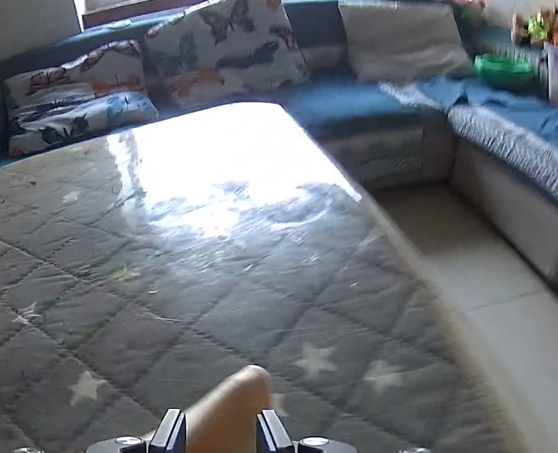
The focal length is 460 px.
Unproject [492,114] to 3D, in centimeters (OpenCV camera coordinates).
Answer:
(70.6, -39.3, 137.9)

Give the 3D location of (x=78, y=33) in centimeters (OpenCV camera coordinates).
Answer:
(-83.0, -88.5, 175.3)

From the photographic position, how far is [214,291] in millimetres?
273

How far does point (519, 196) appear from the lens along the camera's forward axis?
4.045 ft

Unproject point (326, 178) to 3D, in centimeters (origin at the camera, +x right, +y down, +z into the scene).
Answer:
(4.1, -4.2, 39.1)

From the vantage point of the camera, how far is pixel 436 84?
170.0 cm

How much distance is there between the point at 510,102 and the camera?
1.49 metres

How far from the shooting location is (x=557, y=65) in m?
1.42

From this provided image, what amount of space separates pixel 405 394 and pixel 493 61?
1866 millimetres

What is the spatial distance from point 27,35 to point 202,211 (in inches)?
73.00

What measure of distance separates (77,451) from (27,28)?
2027 mm

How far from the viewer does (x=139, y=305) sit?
267 mm

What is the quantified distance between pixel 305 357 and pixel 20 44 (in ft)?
6.66

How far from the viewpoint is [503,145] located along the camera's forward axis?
1275 mm

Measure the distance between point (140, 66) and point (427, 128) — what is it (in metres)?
1.10

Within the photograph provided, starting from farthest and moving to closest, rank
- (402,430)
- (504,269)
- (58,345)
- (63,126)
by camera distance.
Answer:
(63,126) → (504,269) → (58,345) → (402,430)

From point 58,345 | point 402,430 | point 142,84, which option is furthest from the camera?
point 142,84

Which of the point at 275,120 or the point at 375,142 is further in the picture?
the point at 375,142

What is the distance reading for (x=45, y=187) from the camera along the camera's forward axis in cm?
44.3

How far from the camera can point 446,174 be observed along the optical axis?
1597mm

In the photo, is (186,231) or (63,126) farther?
(63,126)

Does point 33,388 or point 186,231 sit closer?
point 33,388

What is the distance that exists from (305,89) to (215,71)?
1.169 feet
